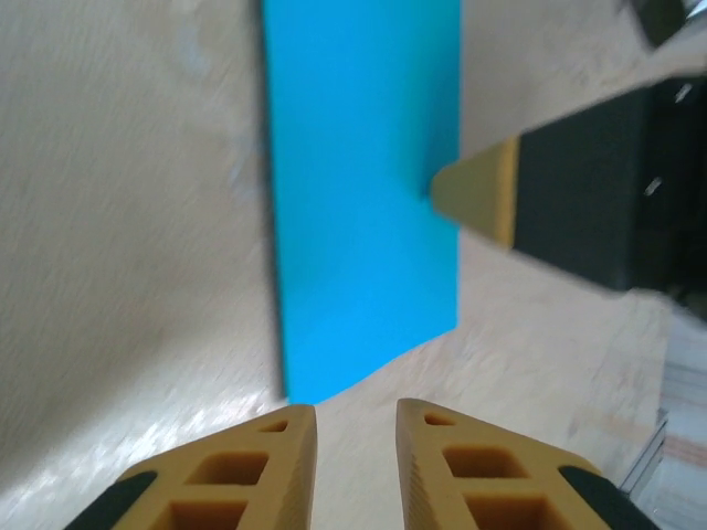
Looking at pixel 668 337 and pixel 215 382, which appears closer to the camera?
pixel 215 382

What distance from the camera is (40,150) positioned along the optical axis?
0.085 metres

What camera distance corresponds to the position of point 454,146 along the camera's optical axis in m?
0.179

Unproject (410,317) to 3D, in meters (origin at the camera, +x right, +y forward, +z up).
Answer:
(0.025, 0.173, -0.022)

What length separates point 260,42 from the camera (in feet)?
0.374

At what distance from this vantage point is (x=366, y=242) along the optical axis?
0.150 meters

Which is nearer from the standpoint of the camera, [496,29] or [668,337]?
[496,29]

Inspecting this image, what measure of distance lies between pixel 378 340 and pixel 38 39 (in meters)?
0.128

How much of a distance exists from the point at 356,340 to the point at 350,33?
10.1 cm

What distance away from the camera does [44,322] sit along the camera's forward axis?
0.290 feet

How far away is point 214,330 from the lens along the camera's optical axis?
11.5cm

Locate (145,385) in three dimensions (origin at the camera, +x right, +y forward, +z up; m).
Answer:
(-0.050, 0.104, -0.030)

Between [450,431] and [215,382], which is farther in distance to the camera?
[215,382]

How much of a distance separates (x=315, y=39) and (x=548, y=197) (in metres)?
0.083

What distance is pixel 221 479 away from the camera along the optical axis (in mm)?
73

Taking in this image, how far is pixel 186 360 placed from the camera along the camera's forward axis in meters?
0.111

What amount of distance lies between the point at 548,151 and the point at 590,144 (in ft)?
0.036

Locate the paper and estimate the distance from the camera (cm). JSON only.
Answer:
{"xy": [365, 188], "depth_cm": 14.7}
